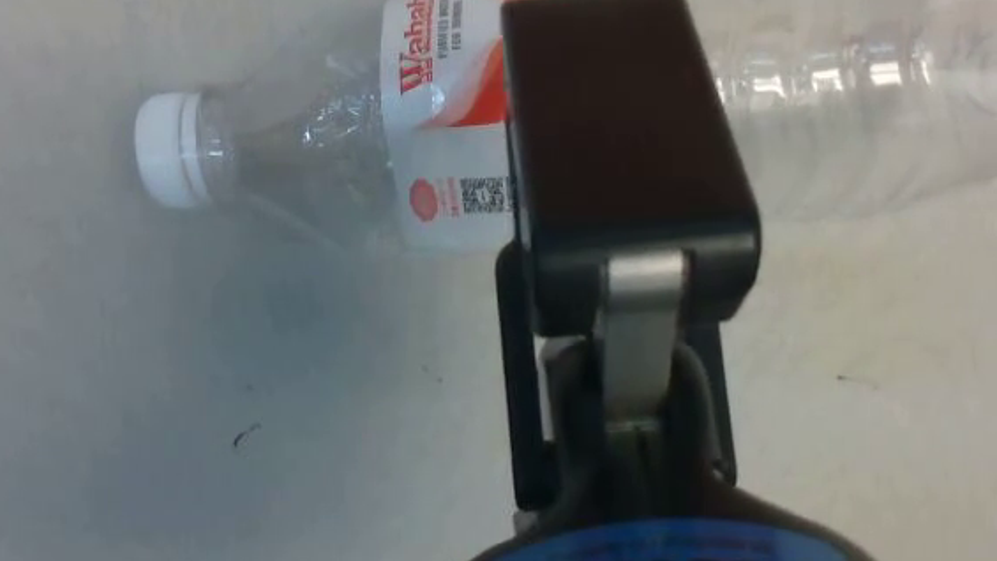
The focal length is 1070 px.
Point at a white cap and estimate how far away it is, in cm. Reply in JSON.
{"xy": [168, 152], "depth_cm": 29.2}
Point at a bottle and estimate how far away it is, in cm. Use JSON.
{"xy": [853, 82], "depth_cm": 25.8}
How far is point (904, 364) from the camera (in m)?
0.40
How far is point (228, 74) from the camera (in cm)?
31.4
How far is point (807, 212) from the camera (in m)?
0.28
